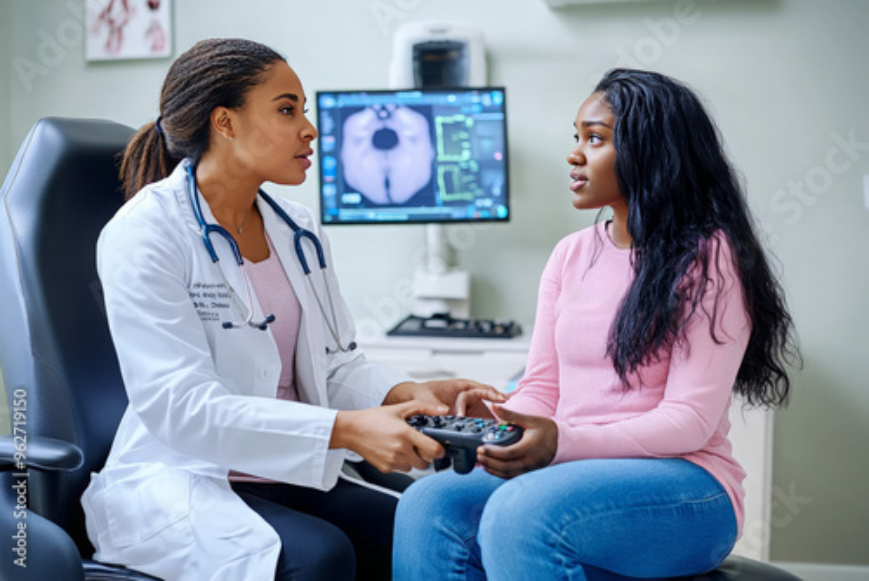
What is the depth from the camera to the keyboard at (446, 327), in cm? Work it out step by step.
Opposite edges: (394, 326), (522, 329)
Actual span parallel to the image plane ≈ 32.7 cm
Span in the image = √((522 − 394)² + (329 − 326)²) = 128 px
Focal length ≈ 950 px
Distance = focal length × actual span / span in the image = 950 × 32.7 / 128 = 242.7 cm
